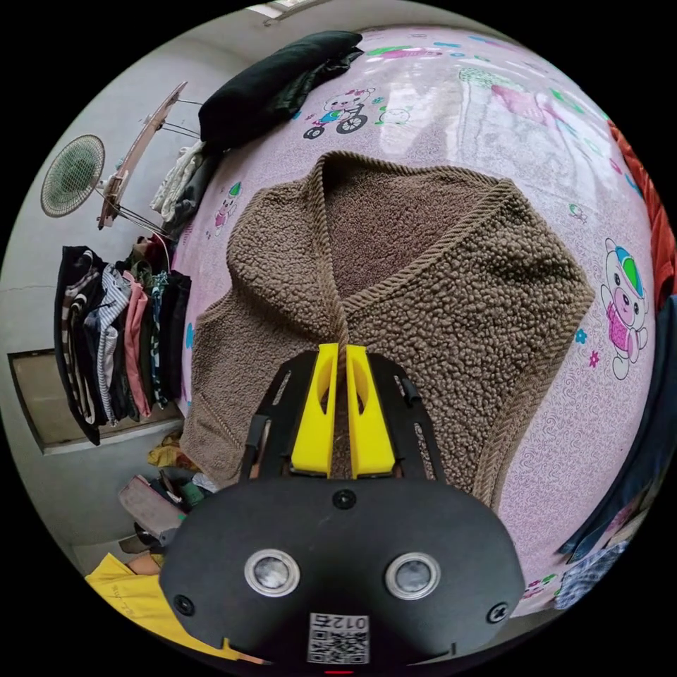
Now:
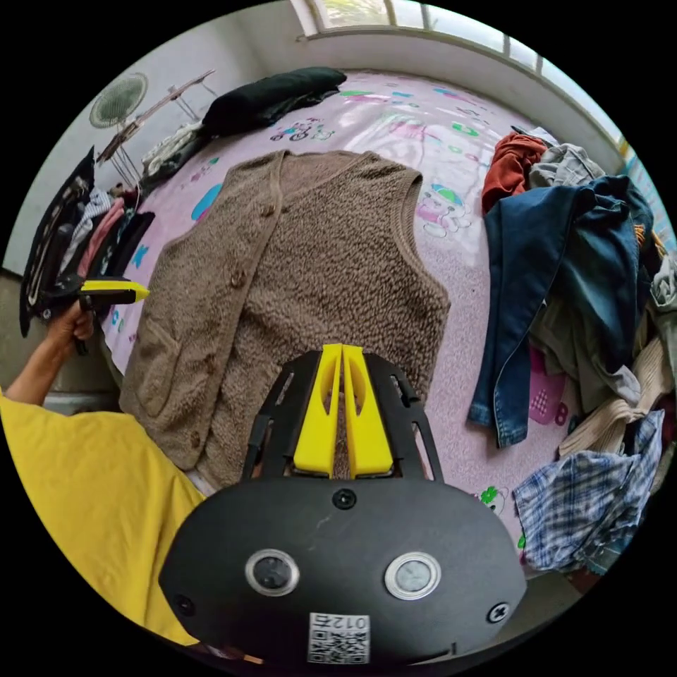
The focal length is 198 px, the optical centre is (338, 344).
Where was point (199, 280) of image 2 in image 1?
hidden
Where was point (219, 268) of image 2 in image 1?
hidden
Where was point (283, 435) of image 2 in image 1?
on the gripper
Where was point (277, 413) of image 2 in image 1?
on the gripper
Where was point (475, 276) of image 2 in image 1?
out of view
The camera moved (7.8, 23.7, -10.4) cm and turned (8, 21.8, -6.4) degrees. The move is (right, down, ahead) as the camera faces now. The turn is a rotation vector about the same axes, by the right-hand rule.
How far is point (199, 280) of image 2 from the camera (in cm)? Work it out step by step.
Match in image 1: hidden, so can't triangulate
Estimated depth ≈ 26.3 cm
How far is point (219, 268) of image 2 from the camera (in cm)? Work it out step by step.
Match in image 1: hidden, so can't triangulate
Estimated depth ≈ 24.1 cm
